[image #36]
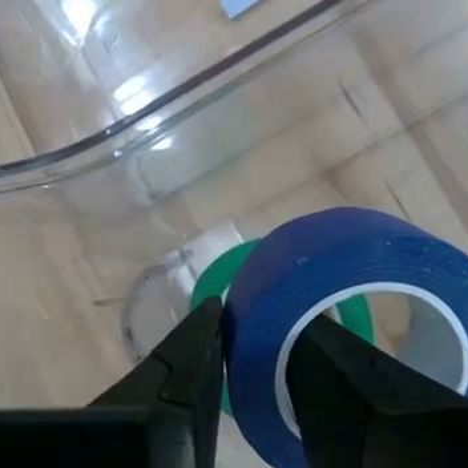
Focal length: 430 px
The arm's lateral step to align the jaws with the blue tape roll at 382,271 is 2.3 centimeters to the right.
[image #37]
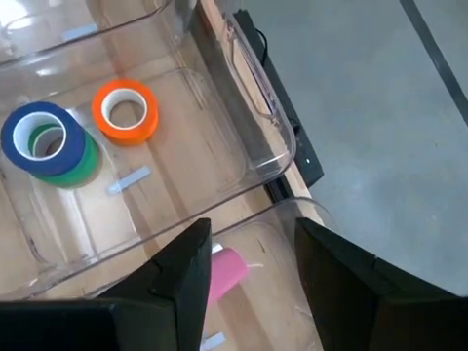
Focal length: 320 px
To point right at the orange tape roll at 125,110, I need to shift 11.8 centimeters to the left and 0.3 centimeters up.
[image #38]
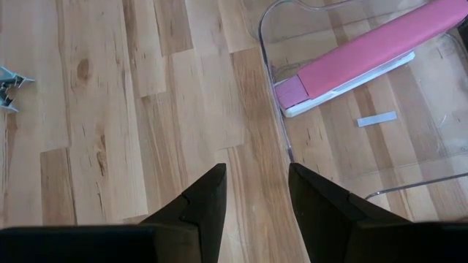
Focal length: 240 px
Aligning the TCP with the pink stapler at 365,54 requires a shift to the right.
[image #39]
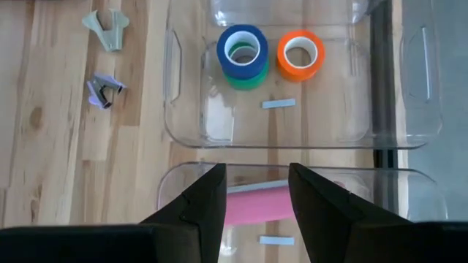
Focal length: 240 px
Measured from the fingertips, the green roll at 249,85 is 22.1 centimeters away.
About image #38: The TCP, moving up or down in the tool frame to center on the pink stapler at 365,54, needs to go 4.6 centimeters up.
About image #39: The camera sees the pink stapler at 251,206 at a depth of 24.5 centimeters.
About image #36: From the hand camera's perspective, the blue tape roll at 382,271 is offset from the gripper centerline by 1.9 centimeters up.
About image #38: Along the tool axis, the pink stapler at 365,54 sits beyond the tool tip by 13.0 centimeters.
